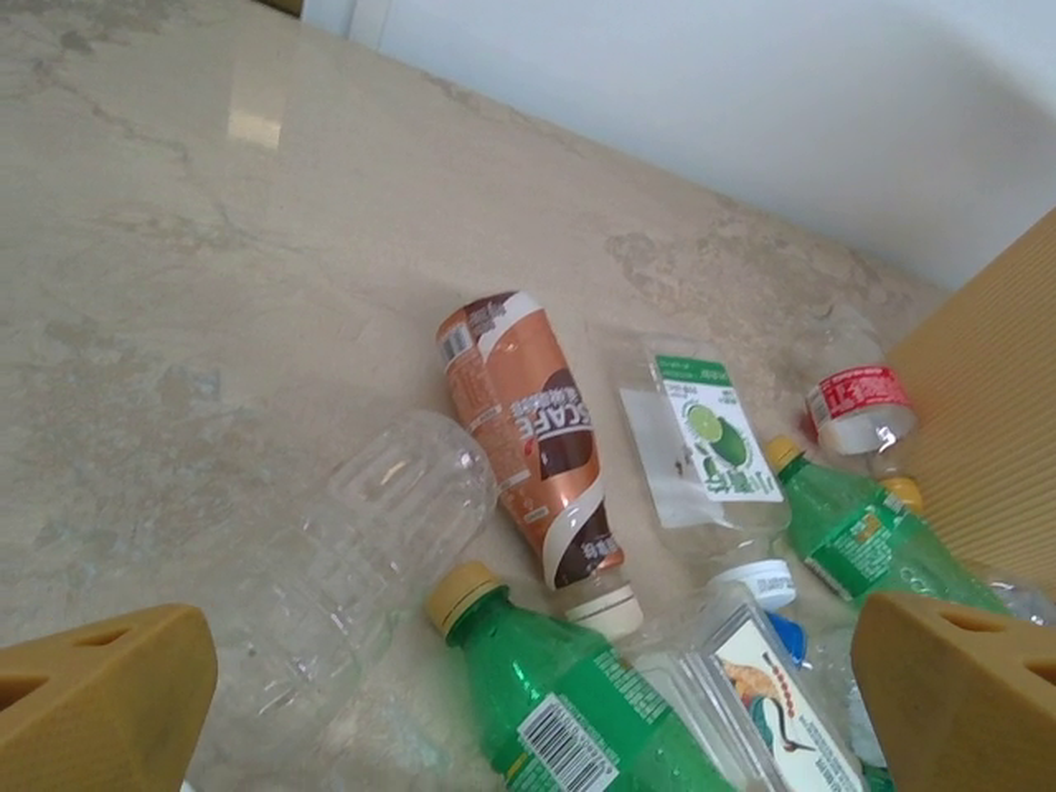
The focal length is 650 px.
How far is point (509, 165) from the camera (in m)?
0.49
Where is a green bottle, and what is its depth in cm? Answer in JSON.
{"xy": [855, 535], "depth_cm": 34.9}
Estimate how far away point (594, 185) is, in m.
0.53
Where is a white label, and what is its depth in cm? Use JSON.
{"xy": [809, 758], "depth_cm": 23.4}
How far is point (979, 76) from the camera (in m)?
0.55
